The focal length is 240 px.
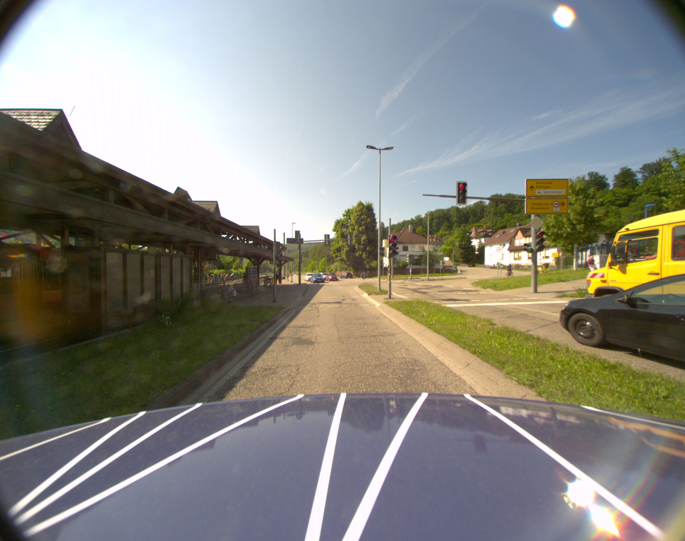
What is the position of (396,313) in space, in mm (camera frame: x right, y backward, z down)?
(1842, -8383, 1407)

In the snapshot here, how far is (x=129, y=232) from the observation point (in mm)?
6028

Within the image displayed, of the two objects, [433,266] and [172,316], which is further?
[433,266]

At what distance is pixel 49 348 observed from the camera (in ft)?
21.1

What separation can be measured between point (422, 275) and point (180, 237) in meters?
43.3

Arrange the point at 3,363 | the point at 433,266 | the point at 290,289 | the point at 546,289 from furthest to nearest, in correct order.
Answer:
the point at 433,266, the point at 290,289, the point at 546,289, the point at 3,363

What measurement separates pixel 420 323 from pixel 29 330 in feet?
48.9

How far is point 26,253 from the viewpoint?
1156 centimetres

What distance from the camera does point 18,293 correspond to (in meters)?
11.1

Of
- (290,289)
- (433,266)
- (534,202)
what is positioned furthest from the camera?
(433,266)

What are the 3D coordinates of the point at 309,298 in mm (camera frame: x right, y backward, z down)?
(-2196, -15214, 1611)

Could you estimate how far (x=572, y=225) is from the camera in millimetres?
20962

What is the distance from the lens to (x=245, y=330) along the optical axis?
5.97 meters

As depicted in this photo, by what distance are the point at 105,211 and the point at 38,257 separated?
1201 cm

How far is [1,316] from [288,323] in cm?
1345

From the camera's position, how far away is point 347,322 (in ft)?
26.0

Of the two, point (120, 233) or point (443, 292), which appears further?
point (443, 292)

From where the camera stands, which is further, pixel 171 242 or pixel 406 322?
pixel 171 242

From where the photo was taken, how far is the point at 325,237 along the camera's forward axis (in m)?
29.6

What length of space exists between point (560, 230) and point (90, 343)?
3394 centimetres

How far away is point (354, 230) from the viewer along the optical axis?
5415 cm

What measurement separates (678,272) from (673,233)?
874 mm

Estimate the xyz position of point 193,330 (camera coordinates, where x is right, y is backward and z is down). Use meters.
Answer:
(-4.31, -6.89, 1.63)
